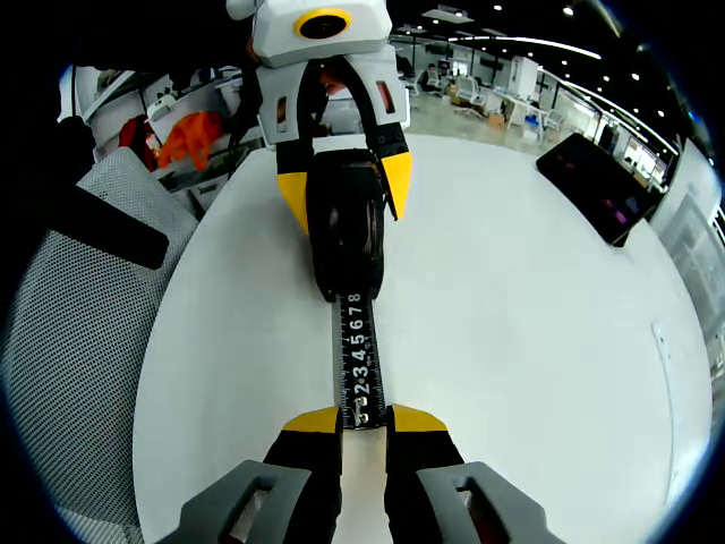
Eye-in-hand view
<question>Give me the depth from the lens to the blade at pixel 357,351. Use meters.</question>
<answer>about 0.134 m</answer>
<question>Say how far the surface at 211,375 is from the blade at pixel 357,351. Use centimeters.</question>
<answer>about 10.8 cm</answer>
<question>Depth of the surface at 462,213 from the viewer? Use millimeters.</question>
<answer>about 229 mm</answer>
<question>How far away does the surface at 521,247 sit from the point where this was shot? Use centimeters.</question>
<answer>about 20.3 cm</answer>
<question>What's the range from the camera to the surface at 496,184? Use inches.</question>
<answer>about 10.8 in</answer>
